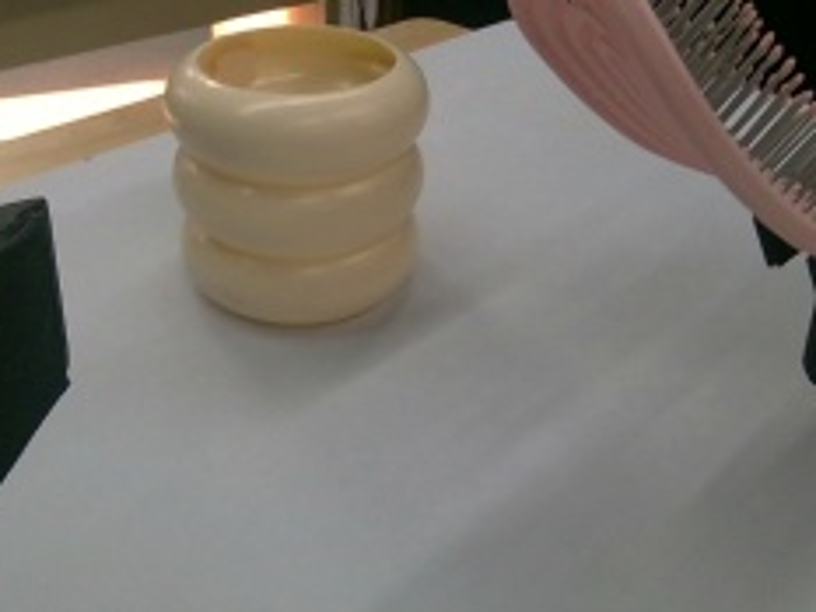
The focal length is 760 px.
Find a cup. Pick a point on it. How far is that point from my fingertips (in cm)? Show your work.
Where the fingertips would meet: at (421, 227), depth ≈ 11.2 cm
Cup: at (302, 166), depth ≈ 26.7 cm
Forward = object depth - fingertip depth = 26.7 - 11.2 = 15.5 cm
Right of the fingertips ≈ -2.8 cm
Down from the fingertips ≈ -1.9 cm
Distance = sqrt(forward^2 + right^2 + down^2) = sqrt(15.5^2 + (-2.8)^2 + (-1.9)^2) = 15.9 cm
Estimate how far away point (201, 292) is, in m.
0.330
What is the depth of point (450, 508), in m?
0.238
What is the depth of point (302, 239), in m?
0.284
